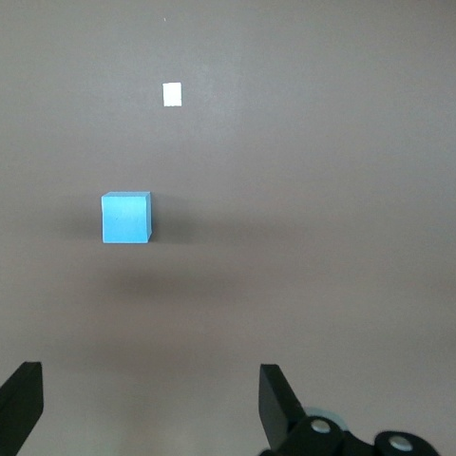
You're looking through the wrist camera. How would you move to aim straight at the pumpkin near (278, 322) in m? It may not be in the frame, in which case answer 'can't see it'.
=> can't see it
